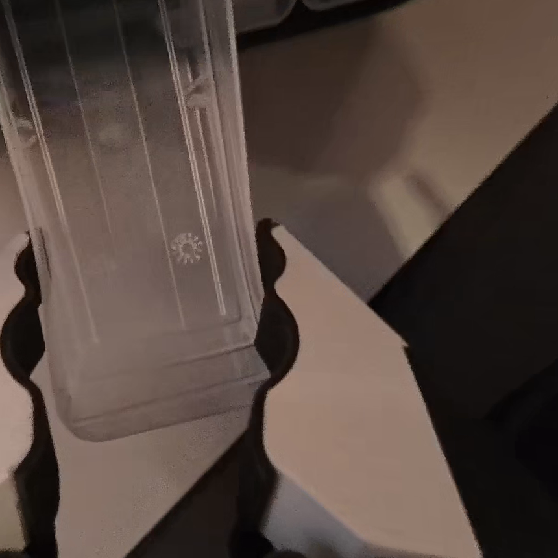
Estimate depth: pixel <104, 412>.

Roughly 12.9 centimetres.

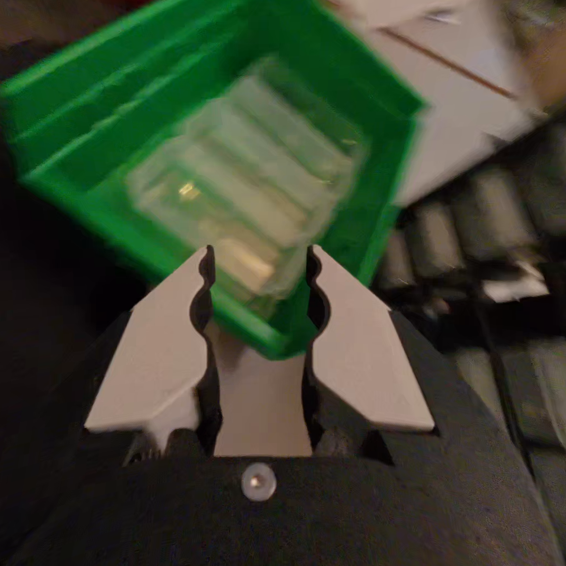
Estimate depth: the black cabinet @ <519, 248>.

Roughly 20.6 centimetres.

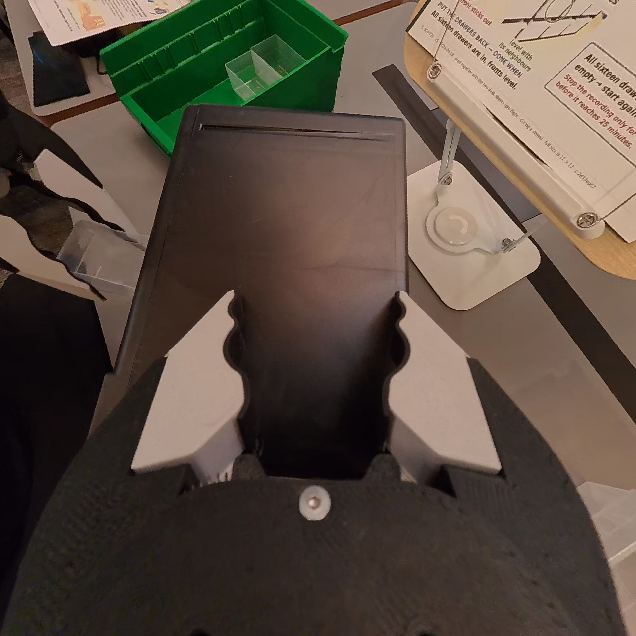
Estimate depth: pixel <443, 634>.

Roughly 3.6 centimetres.

